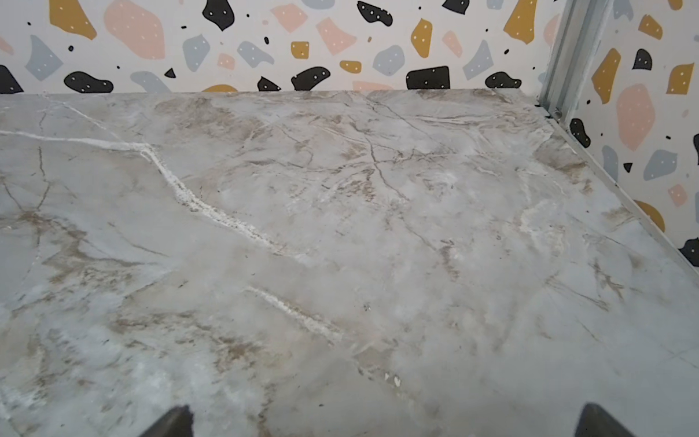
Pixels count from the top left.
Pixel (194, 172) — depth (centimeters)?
Somewhere near 34 centimeters.
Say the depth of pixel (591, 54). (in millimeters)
Close to 429 millimeters.
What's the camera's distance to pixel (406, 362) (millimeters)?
I'd estimate 212 millimeters.
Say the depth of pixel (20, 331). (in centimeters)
Its depth is about 23 centimeters.
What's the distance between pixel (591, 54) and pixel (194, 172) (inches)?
~18 inches
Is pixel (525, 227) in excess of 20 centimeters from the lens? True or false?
true
